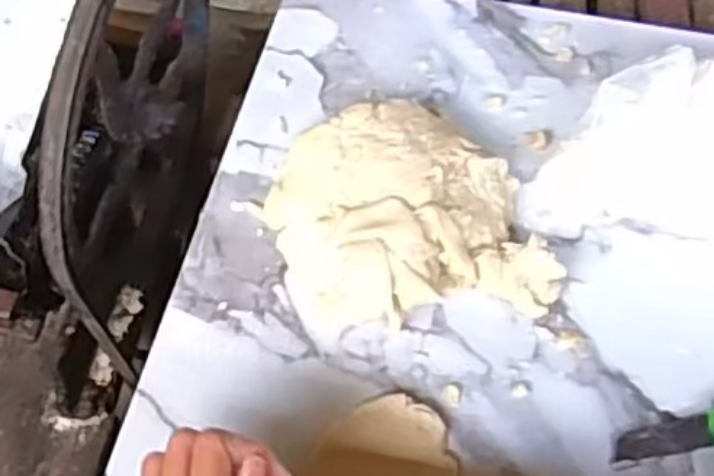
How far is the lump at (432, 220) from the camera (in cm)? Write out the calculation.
Endpoints: (284, 267), (565, 269)
True span: about 16.4 cm
Span in the image = sqrt((565 - 284)^2 + (269 - 267)^2) = 281 px
Focal length: about 910 px
Distance from the camera = focal length * true span / span in the image = 910 * 16.4 / 281 = 53.1 cm
